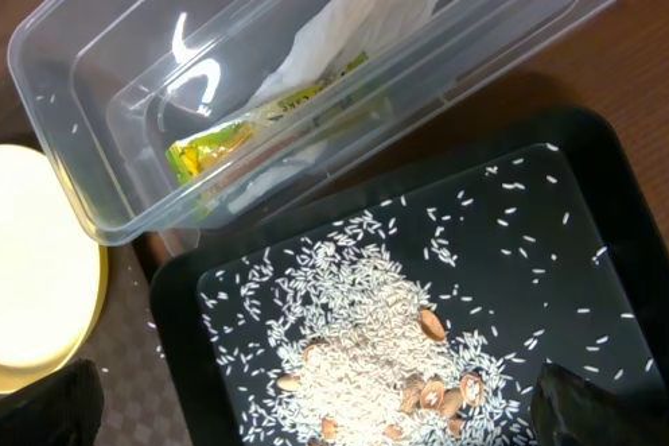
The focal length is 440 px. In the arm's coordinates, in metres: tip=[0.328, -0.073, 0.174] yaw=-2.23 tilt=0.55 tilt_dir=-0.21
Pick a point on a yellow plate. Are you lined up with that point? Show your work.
Yellow plate: at (6, 262)
Going straight down, the gripper lands at: (387, 314)
Error right in the picture ≈ -0.299 m
Error up in the picture ≈ 0.030 m
Picture right, in the arm's axes = (cos(yaw), sin(yaw)) = (cos(-2.23), sin(-2.23)) = (-0.612, -0.790)
Picture up, in the arm's axes = (-sin(yaw), cos(yaw)) = (0.790, -0.612)
Move = error right · picture right + error up · picture up = -0.299 · (-0.612, -0.790) + 0.030 · (0.790, -0.612) = (0.207, 0.218) m
New position = tip + move = (0.328, -0.073) + (0.207, 0.218) = (0.535, 0.145) m
Distance to move = √(0.207² + 0.218²) = 0.301 m
Lined up (within 0.02 m)? 0.301 ≥ 0.02, so no
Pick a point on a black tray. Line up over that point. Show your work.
Black tray: at (571, 128)
Going straight down, the gripper lands at: (387, 314)
Error right in the picture ≈ 0.098 m
Error up in the picture ≈ 0.101 m
Picture right, in the arm's axes = (cos(yaw), sin(yaw)) = (cos(-2.23), sin(-2.23)) = (-0.612, -0.790)
Picture up, in the arm's axes = (-sin(yaw), cos(yaw)) = (0.790, -0.612)
Move = error right · picture right + error up · picture up = 0.098 · (-0.612, -0.790) + 0.101 · (0.790, -0.612) = (0.020, -0.139) m
New position = tip + move = (0.328, -0.073) + (0.020, -0.139) = (0.348, -0.212) m
Distance to move = √(0.020² + (-0.139)²) = 0.140 m
Already lined up (within 0.02 m)? 0.140 ≥ 0.02, so no
